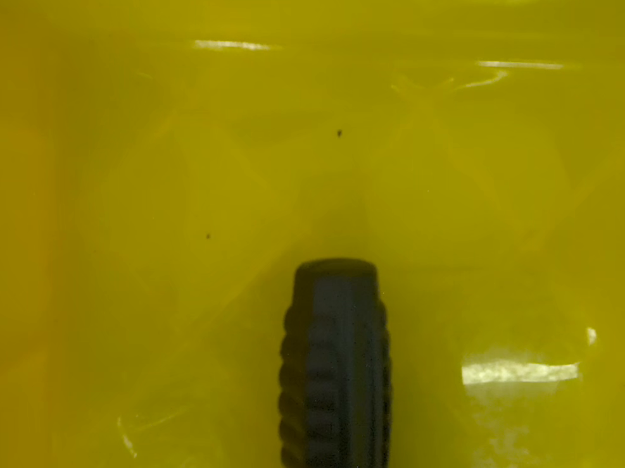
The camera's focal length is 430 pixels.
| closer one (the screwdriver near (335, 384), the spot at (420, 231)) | the screwdriver near (335, 384) |
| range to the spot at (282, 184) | 9.0cm |
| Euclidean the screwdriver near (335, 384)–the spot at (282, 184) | 4.0cm |
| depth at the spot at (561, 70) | 8.4cm |
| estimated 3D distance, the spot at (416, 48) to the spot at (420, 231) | 3.4cm |
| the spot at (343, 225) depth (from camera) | 8.9cm |
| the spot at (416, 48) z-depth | 8.4cm |
